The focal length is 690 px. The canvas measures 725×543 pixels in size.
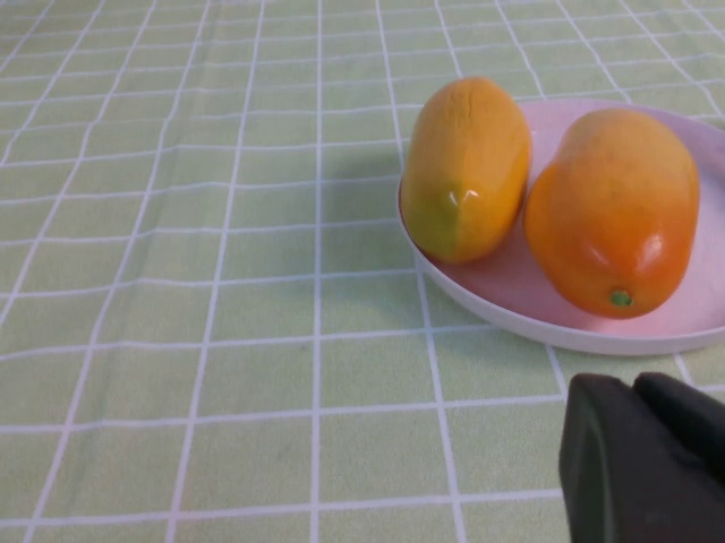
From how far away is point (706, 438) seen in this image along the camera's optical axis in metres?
0.089

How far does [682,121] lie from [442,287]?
178 millimetres

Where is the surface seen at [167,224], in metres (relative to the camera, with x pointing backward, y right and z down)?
(-0.363, -0.101, -0.033)

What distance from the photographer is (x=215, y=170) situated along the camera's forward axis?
15.75 inches

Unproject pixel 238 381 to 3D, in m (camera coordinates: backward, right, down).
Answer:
(-0.281, -0.049, 0.039)

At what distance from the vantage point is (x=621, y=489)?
7.7 centimetres

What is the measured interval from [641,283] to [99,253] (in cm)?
25.3

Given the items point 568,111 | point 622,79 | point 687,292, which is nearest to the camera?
point 687,292

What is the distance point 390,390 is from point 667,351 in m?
0.109

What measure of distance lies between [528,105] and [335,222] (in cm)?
13.3

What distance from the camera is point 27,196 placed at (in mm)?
390

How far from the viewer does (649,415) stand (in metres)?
0.096

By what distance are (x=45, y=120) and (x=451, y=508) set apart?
1.218ft

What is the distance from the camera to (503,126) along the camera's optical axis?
11.96 inches

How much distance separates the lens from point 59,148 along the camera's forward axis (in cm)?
42.7

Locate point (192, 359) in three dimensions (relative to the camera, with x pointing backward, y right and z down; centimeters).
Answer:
(-29.2, -7.1, 3.1)

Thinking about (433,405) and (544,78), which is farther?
(544,78)

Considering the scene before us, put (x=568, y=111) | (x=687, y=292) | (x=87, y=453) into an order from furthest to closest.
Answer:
(x=568, y=111) > (x=687, y=292) > (x=87, y=453)

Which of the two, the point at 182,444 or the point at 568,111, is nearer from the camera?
the point at 182,444

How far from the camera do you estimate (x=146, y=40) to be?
0.543 m

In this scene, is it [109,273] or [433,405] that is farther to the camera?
[109,273]

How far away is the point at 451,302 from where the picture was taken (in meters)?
0.308

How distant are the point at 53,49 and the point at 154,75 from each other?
0.349 ft
